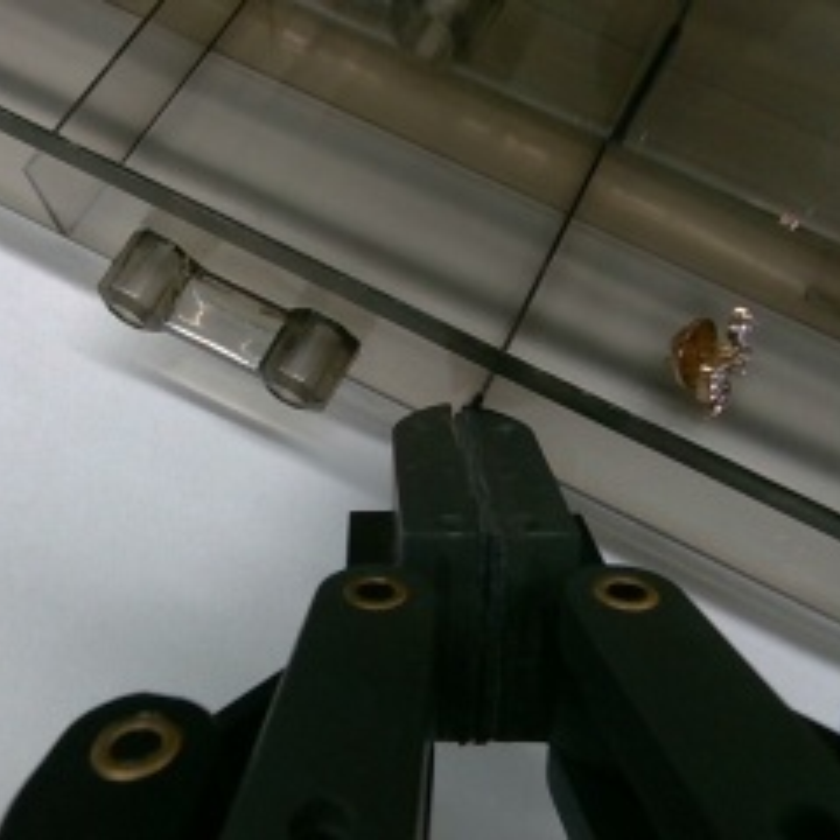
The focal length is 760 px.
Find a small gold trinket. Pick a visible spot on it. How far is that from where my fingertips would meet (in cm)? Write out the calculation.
Where the fingertips would meet: pixel (450, 478), depth ≈ 11.2 cm
Small gold trinket: pixel (708, 358), depth ≈ 12.5 cm
Ahead = object depth - fingertip depth = 12.5 - 11.2 = 1.3 cm
Right of the fingertips ≈ 4.4 cm
Down from the fingertips ≈ -1.9 cm
Distance = √(ahead² + right² + down²) = √(1.3² + 4.4² + (-1.9)²) = 5.0 cm
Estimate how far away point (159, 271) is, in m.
0.090
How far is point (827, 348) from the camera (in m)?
0.132
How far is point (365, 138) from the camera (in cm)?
13.7
